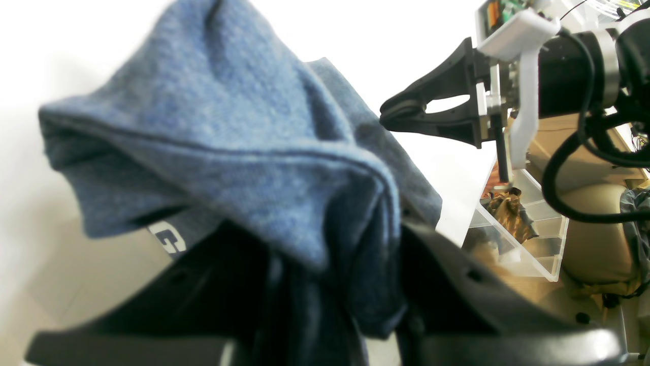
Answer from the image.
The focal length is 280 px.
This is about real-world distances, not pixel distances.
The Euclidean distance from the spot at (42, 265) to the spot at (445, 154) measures 15 in.
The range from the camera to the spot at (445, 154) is 14 in.
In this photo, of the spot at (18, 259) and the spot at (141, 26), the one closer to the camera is the spot at (18, 259).
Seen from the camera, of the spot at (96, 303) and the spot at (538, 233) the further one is the spot at (538, 233).
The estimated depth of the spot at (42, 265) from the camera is 6 in.
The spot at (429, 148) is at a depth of 14 in.
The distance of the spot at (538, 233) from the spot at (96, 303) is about 80 in.
